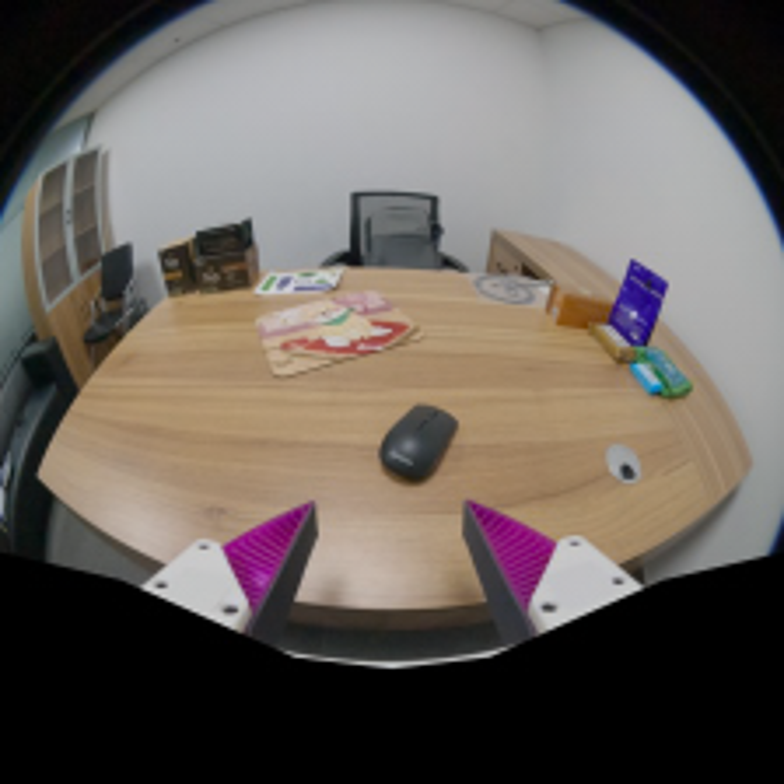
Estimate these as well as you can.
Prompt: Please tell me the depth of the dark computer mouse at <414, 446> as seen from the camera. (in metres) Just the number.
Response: 0.306

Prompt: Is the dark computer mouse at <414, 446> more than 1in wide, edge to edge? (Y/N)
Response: Y

